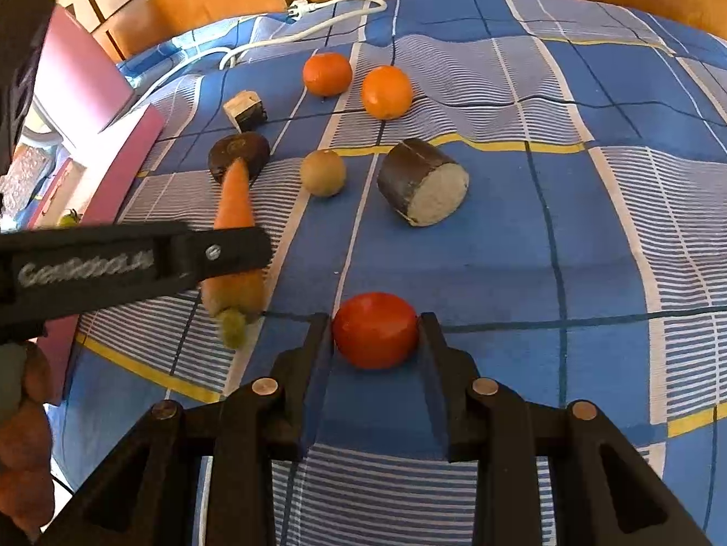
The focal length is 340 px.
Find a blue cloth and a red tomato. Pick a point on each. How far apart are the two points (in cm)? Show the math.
Blue cloth: pixel (629, 254), depth ≈ 11.9 cm
Red tomato: pixel (376, 325), depth ≈ 11.0 cm
Offset across the image ≈ 11.5 cm
Depth offset = 11.9 − 11.0 = 0.9 cm
Distance = √(offset across the image² + depth offset²) = √(11.5² + 0.9²) = 11.5 cm
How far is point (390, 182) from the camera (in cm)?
15.1
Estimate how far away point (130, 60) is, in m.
0.45
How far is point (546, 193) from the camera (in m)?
0.15
